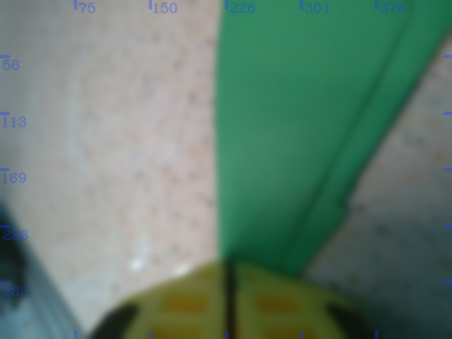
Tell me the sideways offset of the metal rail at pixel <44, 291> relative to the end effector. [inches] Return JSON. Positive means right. {"right_in": -6.6}
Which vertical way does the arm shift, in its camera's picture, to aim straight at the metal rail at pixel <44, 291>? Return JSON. {"answer": "down"}
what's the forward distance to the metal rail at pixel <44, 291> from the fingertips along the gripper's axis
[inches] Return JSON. {"answer_in": 4.2}
